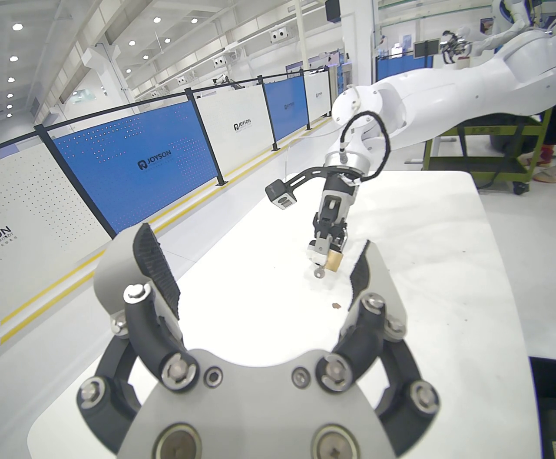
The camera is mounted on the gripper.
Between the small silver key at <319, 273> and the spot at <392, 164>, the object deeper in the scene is the spot at <392, 164>.
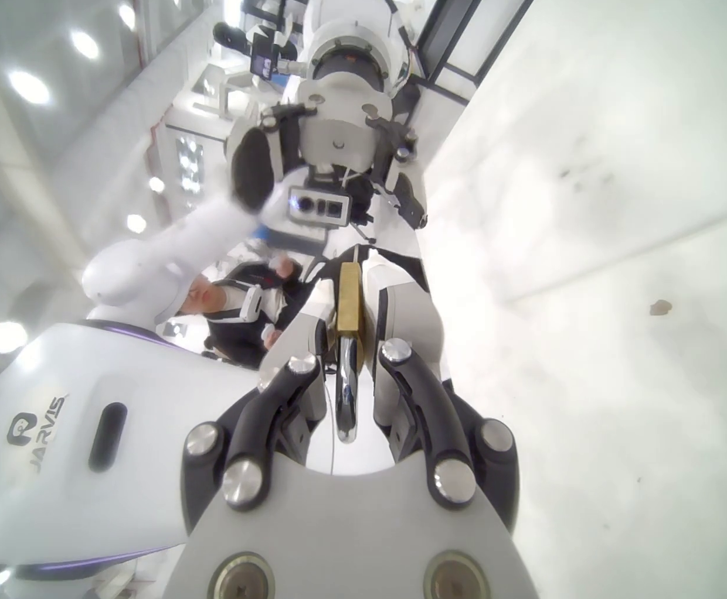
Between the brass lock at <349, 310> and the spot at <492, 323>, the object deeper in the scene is the spot at <492, 323>.
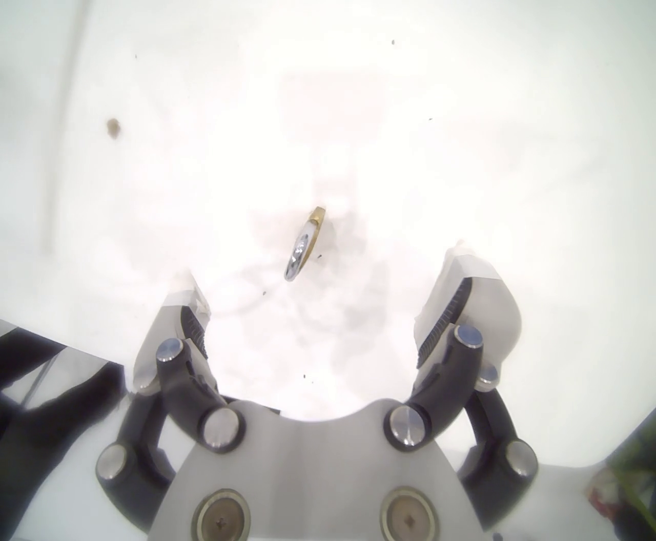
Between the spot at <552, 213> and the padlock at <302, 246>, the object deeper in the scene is the spot at <552, 213>.
